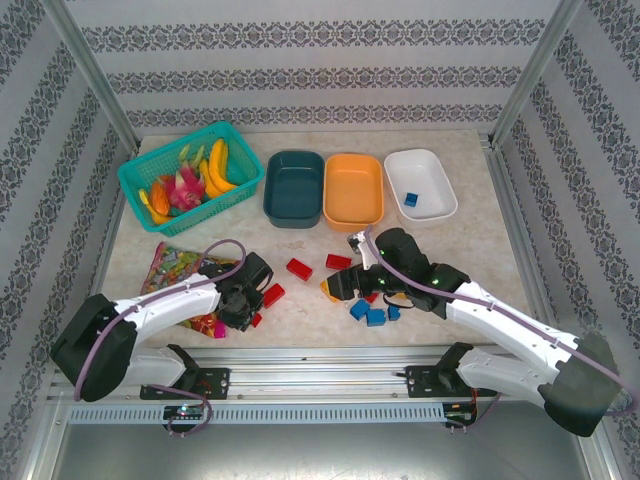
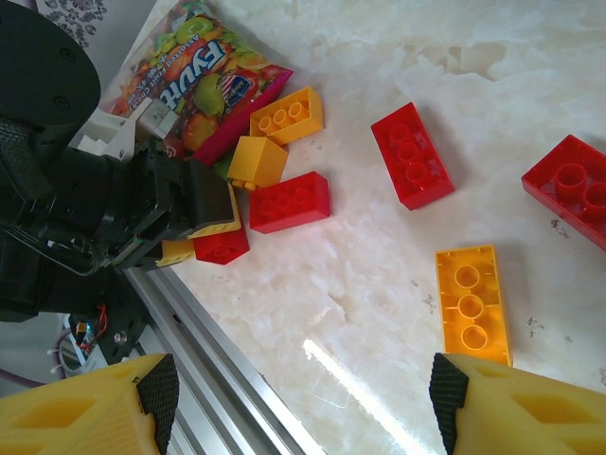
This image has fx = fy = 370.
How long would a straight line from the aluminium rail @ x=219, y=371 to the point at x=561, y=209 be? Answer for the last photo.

Approximately 27.6 centimeters.

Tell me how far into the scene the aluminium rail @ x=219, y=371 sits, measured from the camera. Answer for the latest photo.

Approximately 32.0 centimeters.

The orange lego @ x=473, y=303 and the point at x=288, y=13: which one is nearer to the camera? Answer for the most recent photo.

The orange lego @ x=473, y=303.

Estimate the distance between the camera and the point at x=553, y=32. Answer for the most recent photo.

Approximately 22.8 centimeters.

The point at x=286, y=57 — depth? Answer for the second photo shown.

Approximately 36.1 centimeters.

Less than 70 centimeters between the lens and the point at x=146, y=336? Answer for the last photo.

Yes.

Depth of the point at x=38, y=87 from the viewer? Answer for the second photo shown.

Approximately 14.9 centimeters.

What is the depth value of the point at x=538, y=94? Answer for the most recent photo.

Approximately 22.4 centimeters.

